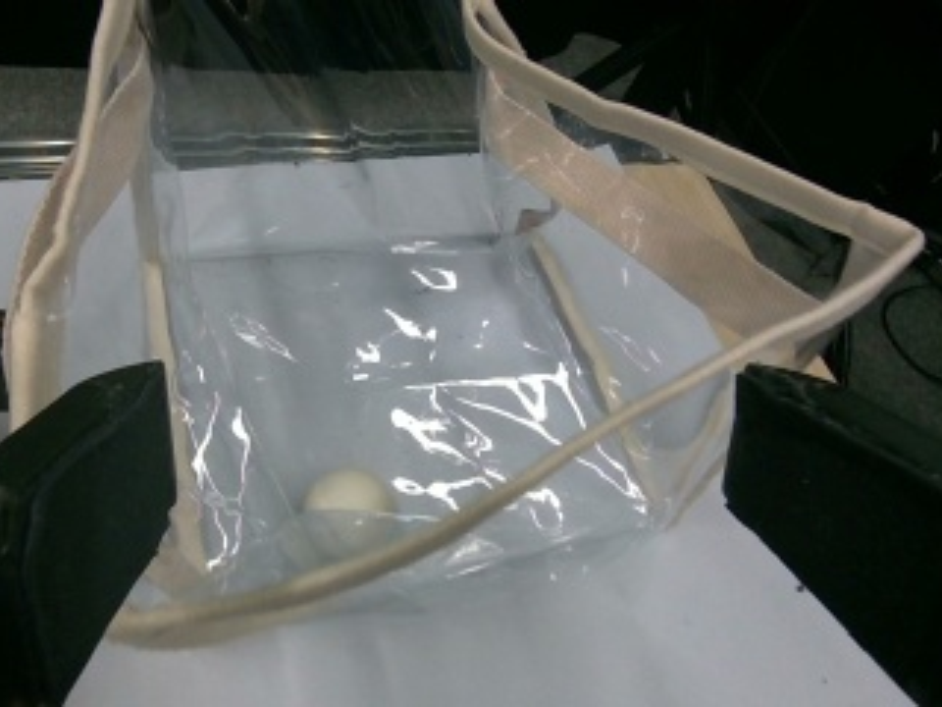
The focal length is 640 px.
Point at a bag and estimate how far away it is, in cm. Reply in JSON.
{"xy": [445, 296], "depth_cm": 39.1}
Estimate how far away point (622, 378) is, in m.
0.382
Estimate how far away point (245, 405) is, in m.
0.331
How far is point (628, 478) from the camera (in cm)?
35.1
